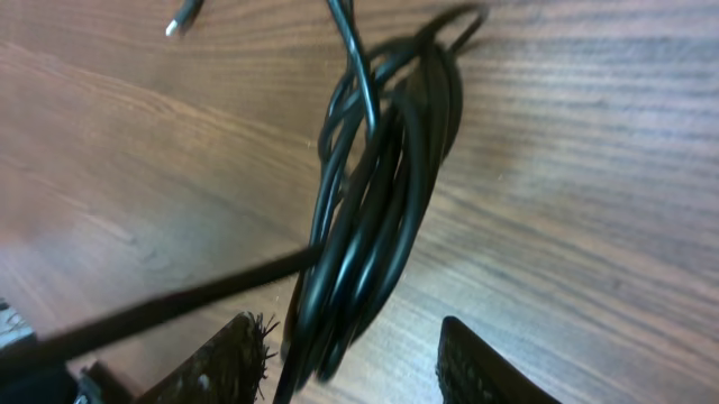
> Is the surface at (627, 287) nearer to the camera than the surface at (49, 286), or the other way round?
surface at (627, 287)
> Is the surface at (176, 125) nearer to the camera than the surface at (512, 285), or the other way round?
surface at (512, 285)
> Is the surface at (89, 107) nearer to the camera than the surface at (582, 93), or the other way round?
surface at (582, 93)
> i need the depth for the surface at (181, 356)
Report lengths in cm. A rough figure will do. Leave out the unit.
38
> What is the true 3D distance from the surface at (181, 356) to the surface at (627, 287) in cm? A rough figure will do. Leave out the unit.
40
> Give an estimate of the distance between the surface at (89, 107) and the surface at (582, 93). Report lengths in cm. A rough figure will do. Leave out the unit.
49
